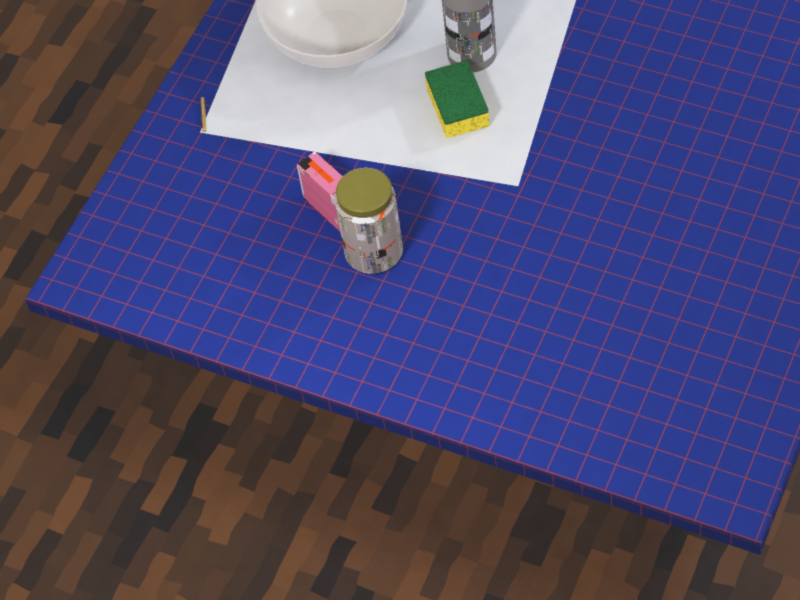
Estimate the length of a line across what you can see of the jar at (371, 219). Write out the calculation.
Real span ≈ 7.0 cm
Opposite edges: (339, 224), (398, 216)
Span in pixels = √((398 - 339)² + (224 - 216)²) = 60 px
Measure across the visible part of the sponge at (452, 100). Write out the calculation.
Real span ≈ 6.2 cm
Opposite edges: (434, 108), (479, 90)
Span in pixels = √((479 - 434)² + (108 - 90)²) = 48 px
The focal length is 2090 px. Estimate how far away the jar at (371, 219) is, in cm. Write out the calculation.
Depth = focal length × real span / span in pixels = 2090 × 7.0 / 60 = 243.8 cm
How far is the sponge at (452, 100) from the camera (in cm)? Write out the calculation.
Depth = focal length × real span / span in pixels = 2090 × 6.2 / 48 = 270.0 cm
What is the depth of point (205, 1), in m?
3.970
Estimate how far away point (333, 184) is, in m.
2.500
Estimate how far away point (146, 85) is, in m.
3.863
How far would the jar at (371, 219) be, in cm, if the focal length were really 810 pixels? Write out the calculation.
Depth = focal length × real span / span in pixels = 810 × 7.0 / 60 = 94.5 cm
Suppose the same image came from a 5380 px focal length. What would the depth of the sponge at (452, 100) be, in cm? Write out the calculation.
Depth = focal length × real span / span in pixels = 5380 × 6.2 / 48 = 694.9 cm
